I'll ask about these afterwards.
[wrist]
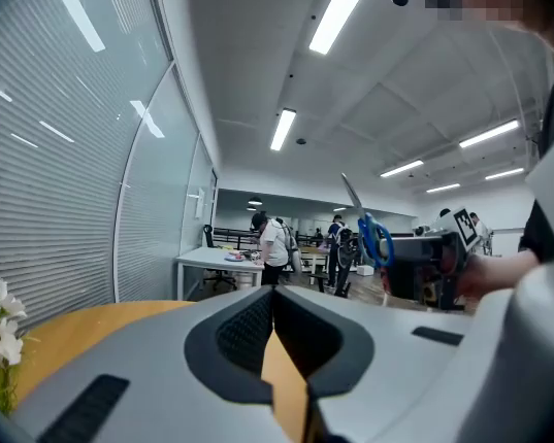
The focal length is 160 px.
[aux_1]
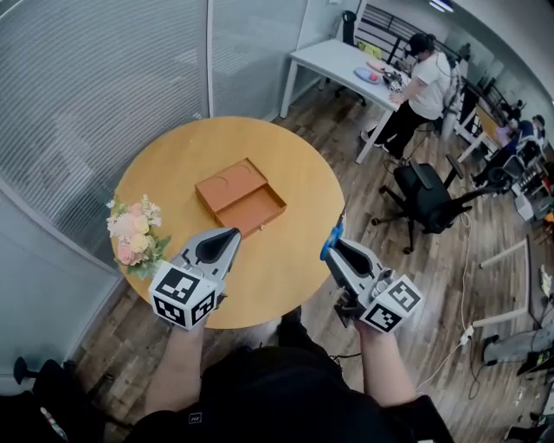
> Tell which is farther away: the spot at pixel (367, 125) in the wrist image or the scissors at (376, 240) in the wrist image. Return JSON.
{"result": "spot at pixel (367, 125) in the wrist image"}
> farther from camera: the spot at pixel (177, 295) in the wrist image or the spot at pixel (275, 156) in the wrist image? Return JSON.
{"result": "spot at pixel (275, 156) in the wrist image"}
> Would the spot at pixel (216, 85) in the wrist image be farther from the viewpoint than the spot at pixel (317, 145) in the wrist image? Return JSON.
{"result": false}
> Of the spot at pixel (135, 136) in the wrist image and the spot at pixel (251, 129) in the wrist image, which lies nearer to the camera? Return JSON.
{"result": "spot at pixel (135, 136) in the wrist image"}
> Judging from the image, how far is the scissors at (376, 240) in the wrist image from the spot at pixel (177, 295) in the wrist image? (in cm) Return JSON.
{"result_cm": 208}
